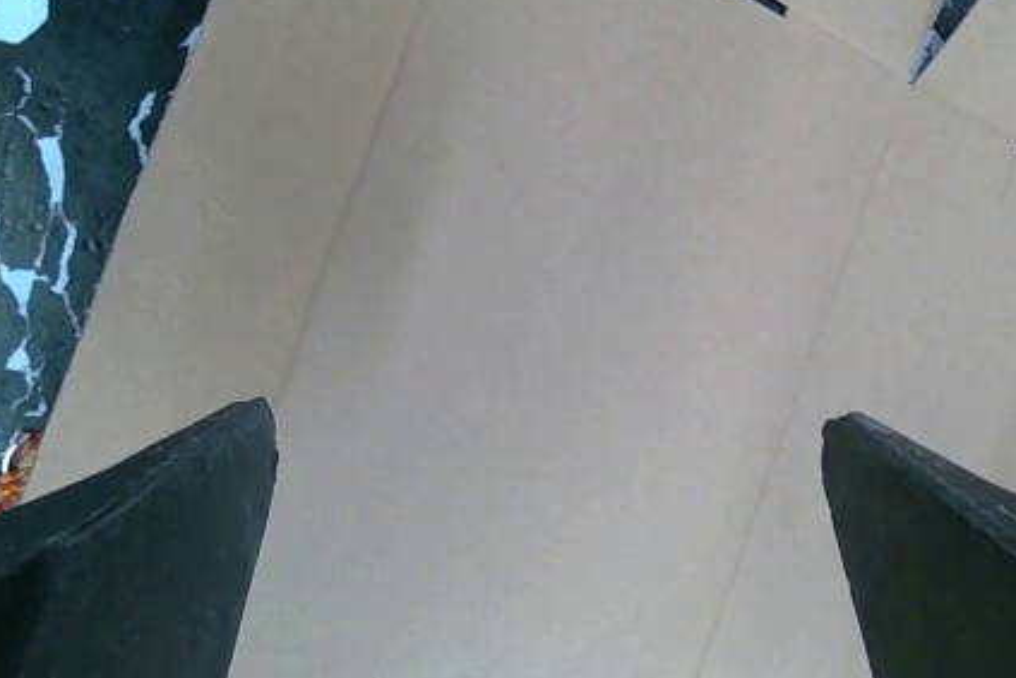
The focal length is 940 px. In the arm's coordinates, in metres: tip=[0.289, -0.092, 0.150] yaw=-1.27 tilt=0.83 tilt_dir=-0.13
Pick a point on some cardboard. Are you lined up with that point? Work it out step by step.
Cardboard: at (553, 222)
Going straight down, the gripper lands at: (359, 308)
Gap right in the image ≈ 0.061 m
Gap up in the image ≈ 0.025 m
Image right, in the arm's axes = (cos(yaw), sin(yaw)) = (cos(-1.27), sin(-1.27)) = (0.296, -0.955)
Image up, in the arm's axes = (-sin(yaw), cos(yaw)) = (0.955, 0.296)
Move = gap right × image right + gap up × image up = 0.061 × (0.296, -0.955) + 0.025 × (0.955, 0.296) = (0.042, -0.051) m
New position = tip + move = (0.289, -0.092) + (0.042, -0.051) = (0.331, -0.143) m
Distance to move = √(0.042² + (-0.051)²) = 0.066 m
Lined up (within 0.02 m)? 0.066 ≥ 0.02, so no
